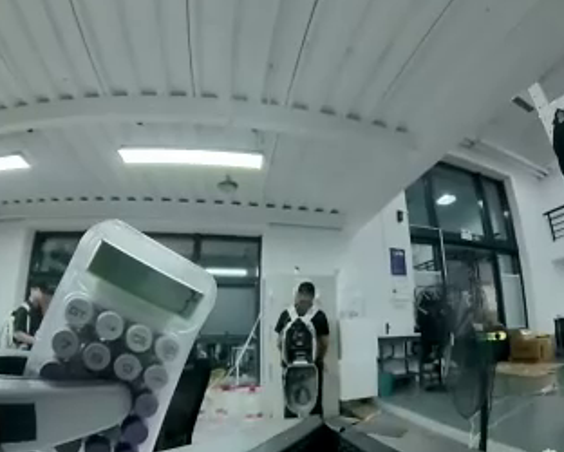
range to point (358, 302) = 357.5 cm
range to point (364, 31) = 158.1 cm
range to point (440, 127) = 208.3 cm
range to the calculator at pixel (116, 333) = 14.3 cm
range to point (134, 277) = 15.5 cm
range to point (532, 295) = 429.9 cm
